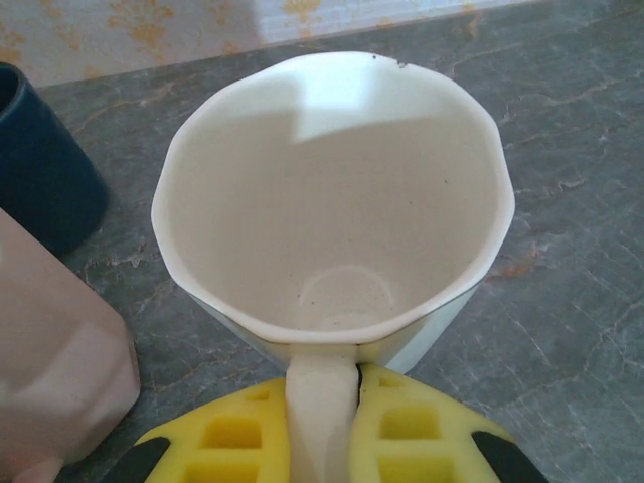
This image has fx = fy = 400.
camera to point (284,199) distance pls
Report lengths in millimetres.

138

How far would I have to move to get from point (609,332) to the dark blue mug located at (40,171) in a straight line in millimetres?

285

What depth does the camera see the dark blue mug located at (40,171) at in millimetres?

207

Point (310,172) vs point (609,332): is the first one farther from the camera? Answer yes or no.

No.

How much extra distance from the camera does point (442,361) have compared with point (297,115) in millimetres?

51

Is point (47,132) farther from the camera than point (477,400), or is it the other way around?

point (47,132)

